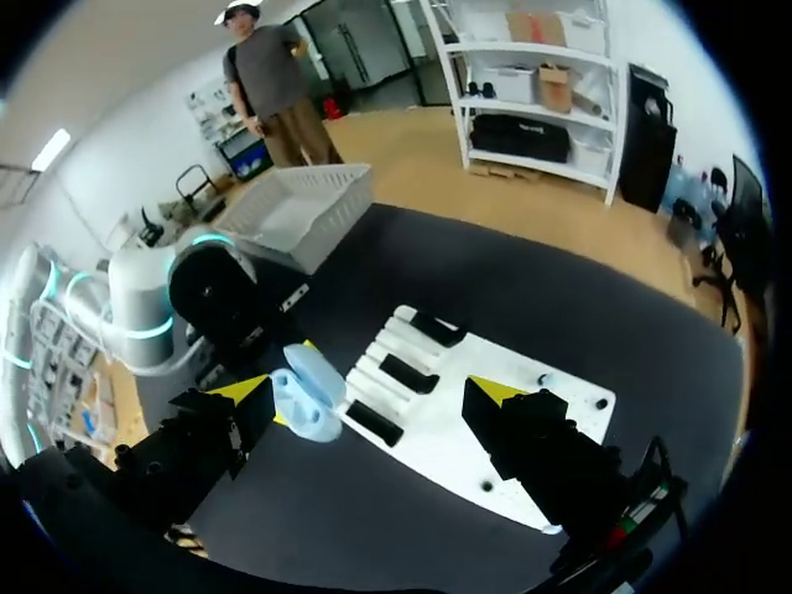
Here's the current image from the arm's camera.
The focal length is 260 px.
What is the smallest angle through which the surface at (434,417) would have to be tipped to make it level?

0 degrees

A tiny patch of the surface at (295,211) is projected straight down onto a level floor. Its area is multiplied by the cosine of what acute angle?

2 degrees

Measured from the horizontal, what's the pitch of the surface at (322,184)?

75 degrees

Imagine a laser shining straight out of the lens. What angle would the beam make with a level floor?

53 degrees

